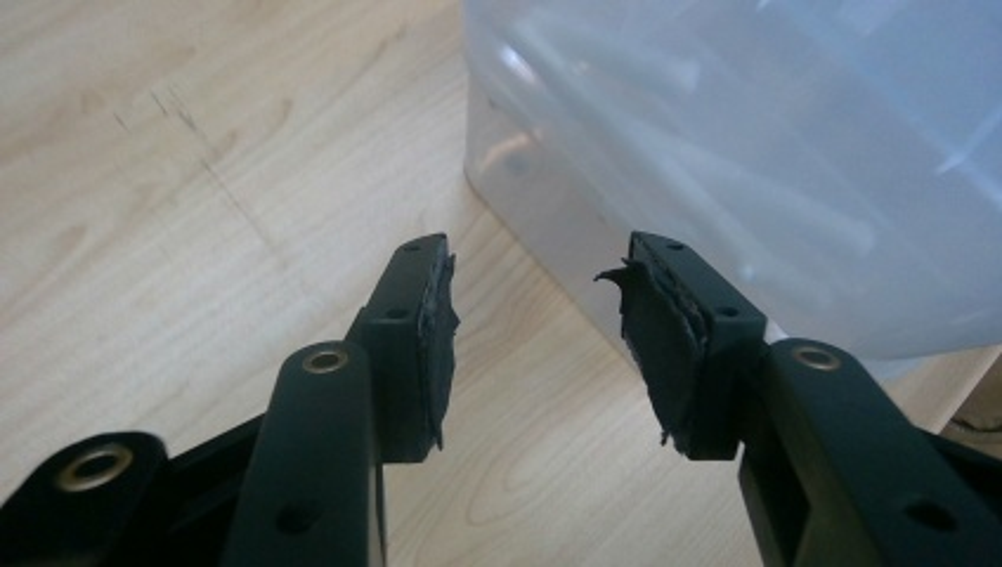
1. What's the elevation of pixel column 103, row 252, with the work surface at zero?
0.0 inches
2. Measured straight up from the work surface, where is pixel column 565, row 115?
4.2 inches
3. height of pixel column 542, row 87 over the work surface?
4.1 inches
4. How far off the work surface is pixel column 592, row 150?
4.2 inches
